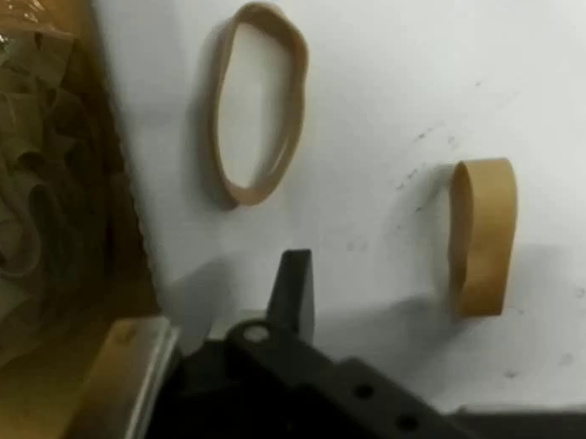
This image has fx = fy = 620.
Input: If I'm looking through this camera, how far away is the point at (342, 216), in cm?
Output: 18.8 cm.
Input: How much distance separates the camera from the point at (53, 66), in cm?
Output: 29.5 cm.
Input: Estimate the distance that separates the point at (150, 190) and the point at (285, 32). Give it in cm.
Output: 5.9 cm.
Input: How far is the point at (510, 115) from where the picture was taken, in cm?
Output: 17.6 cm.
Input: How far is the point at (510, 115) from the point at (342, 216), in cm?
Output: 5.9 cm.
